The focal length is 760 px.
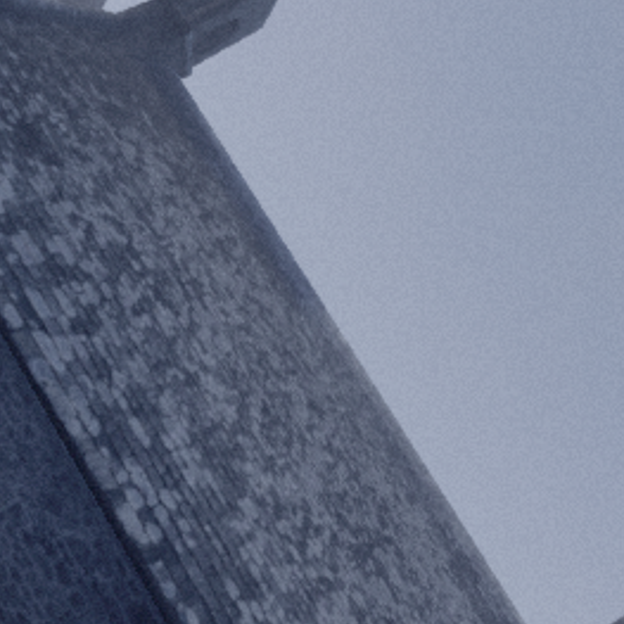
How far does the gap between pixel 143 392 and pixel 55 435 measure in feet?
6.35

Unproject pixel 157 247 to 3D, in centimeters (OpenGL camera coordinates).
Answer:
(-318, 127, -1522)

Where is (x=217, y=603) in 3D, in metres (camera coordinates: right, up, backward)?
(-1.49, -4.55, -11.35)

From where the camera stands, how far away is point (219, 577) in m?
11.7

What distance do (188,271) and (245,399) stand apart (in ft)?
9.73

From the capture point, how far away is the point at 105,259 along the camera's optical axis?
13.8 meters

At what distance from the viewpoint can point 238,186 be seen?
19.2 m

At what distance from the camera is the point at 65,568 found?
1066cm

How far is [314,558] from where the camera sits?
13635 millimetres

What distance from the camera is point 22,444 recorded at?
36.0 feet

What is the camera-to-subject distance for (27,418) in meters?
11.1

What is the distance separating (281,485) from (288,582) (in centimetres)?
190

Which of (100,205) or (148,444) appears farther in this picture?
(100,205)

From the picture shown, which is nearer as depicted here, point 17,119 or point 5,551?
point 5,551

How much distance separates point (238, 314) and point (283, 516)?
4.52 m

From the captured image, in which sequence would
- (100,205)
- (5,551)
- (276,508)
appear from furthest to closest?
1. (100,205)
2. (276,508)
3. (5,551)

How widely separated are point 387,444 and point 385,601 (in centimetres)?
424

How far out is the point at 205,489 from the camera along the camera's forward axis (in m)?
12.5

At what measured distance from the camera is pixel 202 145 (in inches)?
745

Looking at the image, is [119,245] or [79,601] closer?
[79,601]

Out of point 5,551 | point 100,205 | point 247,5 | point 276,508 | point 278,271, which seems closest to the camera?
point 5,551

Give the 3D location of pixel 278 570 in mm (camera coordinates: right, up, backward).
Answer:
(-609, -4465, -12779)

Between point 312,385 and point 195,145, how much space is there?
6550 millimetres
